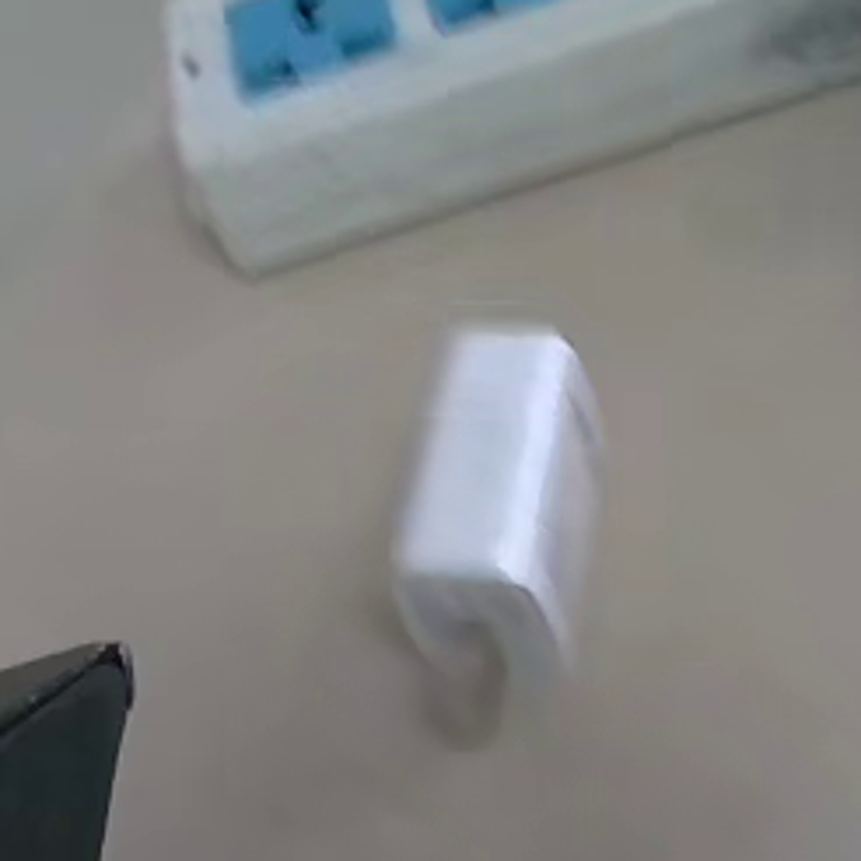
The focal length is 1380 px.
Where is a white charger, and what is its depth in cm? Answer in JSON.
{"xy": [498, 516], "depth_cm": 19.2}
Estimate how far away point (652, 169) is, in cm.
26.7
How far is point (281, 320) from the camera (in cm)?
26.9
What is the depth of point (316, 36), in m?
0.267
